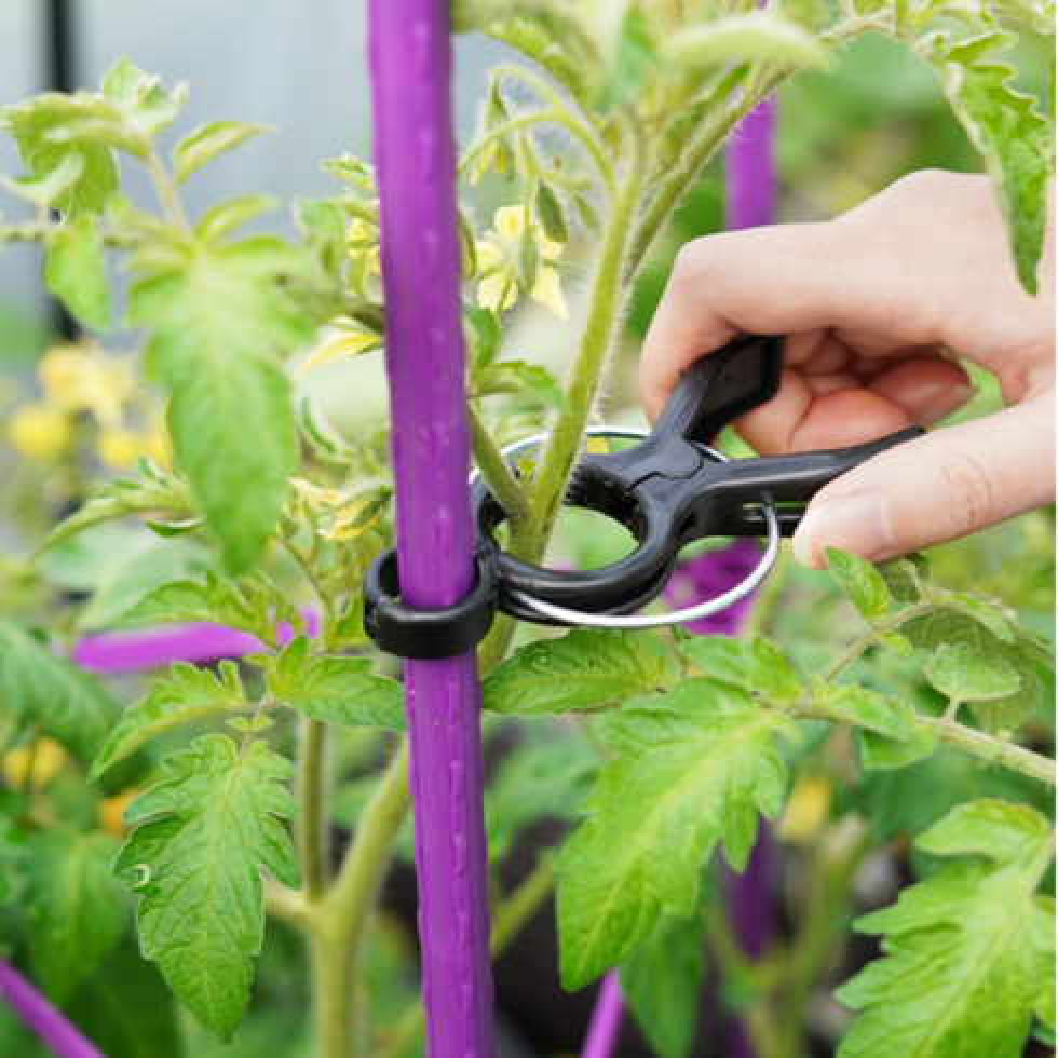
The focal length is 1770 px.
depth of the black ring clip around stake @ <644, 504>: 27.6 centimetres
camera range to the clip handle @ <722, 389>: 31.4 centimetres
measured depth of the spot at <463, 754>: 25.8 centimetres
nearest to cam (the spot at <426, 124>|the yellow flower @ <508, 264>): the spot at <426, 124>
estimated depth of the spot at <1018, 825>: 25.8 centimetres
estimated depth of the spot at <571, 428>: 26.1 centimetres
